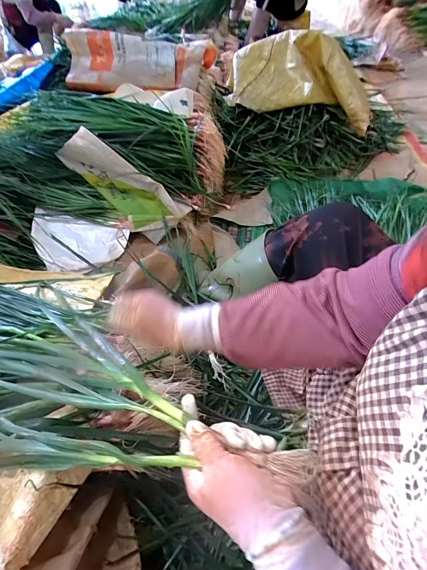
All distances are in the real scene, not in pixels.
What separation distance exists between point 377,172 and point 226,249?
2.338 ft

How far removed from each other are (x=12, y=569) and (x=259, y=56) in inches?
55.13

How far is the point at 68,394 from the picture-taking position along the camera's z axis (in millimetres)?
345

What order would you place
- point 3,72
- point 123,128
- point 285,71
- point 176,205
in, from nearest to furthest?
point 123,128 → point 176,205 → point 285,71 → point 3,72

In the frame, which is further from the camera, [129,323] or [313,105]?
[313,105]

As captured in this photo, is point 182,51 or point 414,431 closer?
point 414,431

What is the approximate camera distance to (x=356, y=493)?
0.857 feet

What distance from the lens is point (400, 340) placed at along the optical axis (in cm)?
20.7

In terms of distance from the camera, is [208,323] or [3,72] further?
[3,72]

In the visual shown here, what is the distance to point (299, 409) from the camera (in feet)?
1.744

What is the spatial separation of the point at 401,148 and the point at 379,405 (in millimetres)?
1312

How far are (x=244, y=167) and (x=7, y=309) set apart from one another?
90.6 centimetres

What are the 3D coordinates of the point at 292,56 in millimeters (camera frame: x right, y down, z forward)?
(264, -767, 990)

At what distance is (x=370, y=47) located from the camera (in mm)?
1720

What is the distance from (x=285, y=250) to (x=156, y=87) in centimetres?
96.2

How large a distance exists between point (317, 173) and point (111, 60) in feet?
2.950

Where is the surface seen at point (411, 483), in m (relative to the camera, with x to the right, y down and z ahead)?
(0.108, 0.109, 0.171)

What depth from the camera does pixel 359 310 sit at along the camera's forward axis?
284mm

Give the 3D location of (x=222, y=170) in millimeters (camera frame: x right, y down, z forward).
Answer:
(27, -375, 967)

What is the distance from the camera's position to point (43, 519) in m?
0.303

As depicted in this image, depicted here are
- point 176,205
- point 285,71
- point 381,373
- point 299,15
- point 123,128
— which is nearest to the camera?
point 381,373

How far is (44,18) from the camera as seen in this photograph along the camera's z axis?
1.928 meters

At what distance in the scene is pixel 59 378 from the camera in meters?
0.369
